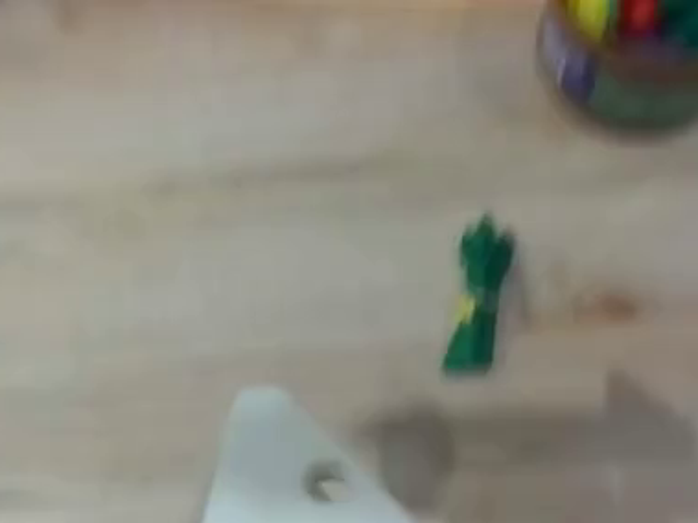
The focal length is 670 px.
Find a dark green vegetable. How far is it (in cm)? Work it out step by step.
Pixel: (474, 319)
Edges: (468, 373), (491, 217)
Size in pixels = √((491 - 468)² + (373 - 217)²) = 158 px
Real size ≈ 10.7 cm
Depth = focal length × real size / size in pixels = 670 × 10.7 / 158 = 45.4 cm
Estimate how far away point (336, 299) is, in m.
0.451
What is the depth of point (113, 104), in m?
0.523
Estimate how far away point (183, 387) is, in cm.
44.7
